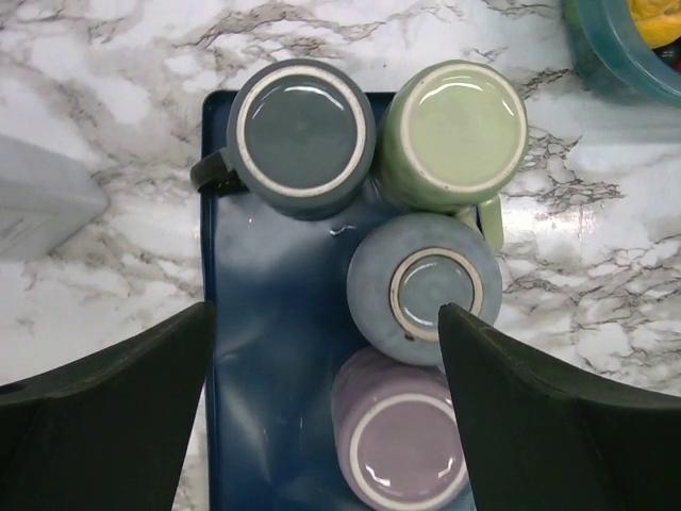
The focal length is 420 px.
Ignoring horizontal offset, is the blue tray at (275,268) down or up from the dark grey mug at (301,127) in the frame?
down
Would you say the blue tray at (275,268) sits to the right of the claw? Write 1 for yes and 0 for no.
0
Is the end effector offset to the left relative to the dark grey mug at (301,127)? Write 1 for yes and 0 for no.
0
